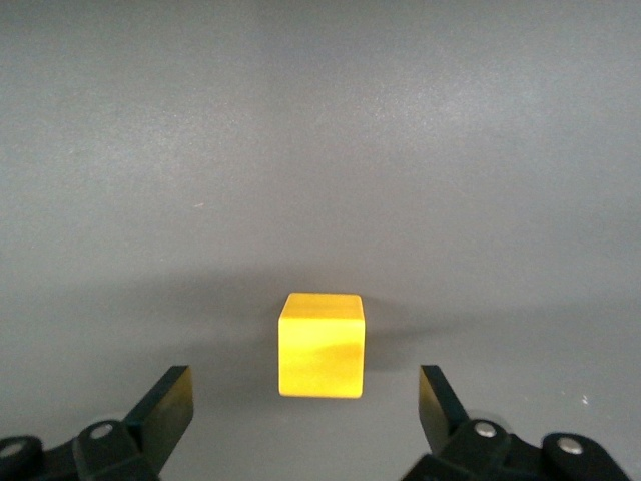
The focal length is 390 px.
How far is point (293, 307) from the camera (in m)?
0.242
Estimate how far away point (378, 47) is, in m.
0.245
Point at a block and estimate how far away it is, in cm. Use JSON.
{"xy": [321, 344], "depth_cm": 22.3}
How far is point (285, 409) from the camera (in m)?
0.287
